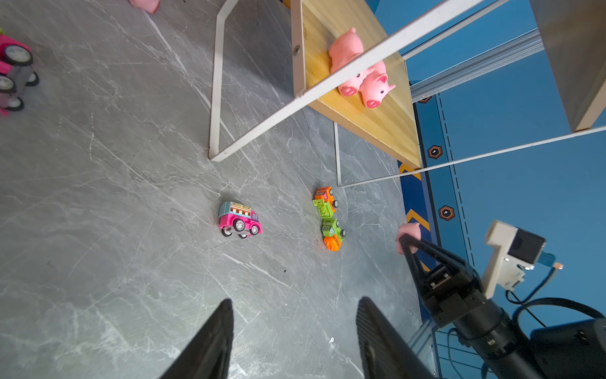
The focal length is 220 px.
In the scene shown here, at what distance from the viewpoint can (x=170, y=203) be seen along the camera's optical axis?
0.754ft

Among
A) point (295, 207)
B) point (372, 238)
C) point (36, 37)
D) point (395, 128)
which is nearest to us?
point (36, 37)

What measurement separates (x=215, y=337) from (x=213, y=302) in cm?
20.4

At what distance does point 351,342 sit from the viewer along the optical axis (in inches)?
16.76

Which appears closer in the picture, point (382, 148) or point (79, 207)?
point (79, 207)

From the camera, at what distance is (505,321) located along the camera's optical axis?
0.908 feet

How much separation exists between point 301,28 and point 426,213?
0.77 meters

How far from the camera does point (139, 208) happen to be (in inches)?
8.24

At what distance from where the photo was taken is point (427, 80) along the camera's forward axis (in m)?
0.78

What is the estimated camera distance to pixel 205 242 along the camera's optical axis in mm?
251

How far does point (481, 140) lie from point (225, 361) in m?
0.88

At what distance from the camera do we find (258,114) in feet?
1.12

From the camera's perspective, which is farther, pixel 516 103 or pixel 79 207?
pixel 516 103

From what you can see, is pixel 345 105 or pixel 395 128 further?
pixel 395 128

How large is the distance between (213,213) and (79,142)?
0.13 metres

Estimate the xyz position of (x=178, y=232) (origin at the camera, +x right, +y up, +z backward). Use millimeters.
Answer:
(-132, -42, -232)

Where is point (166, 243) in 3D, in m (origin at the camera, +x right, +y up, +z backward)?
(-0.138, -0.051, -0.222)

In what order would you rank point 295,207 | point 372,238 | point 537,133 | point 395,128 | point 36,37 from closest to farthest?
point 36,37
point 395,128
point 295,207
point 372,238
point 537,133

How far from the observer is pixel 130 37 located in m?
0.22

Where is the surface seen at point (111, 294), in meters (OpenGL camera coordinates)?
(-0.164, -0.083, -0.186)

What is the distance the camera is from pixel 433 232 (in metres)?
0.77

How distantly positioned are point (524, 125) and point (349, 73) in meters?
0.79

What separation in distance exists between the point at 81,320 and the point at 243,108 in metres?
0.27
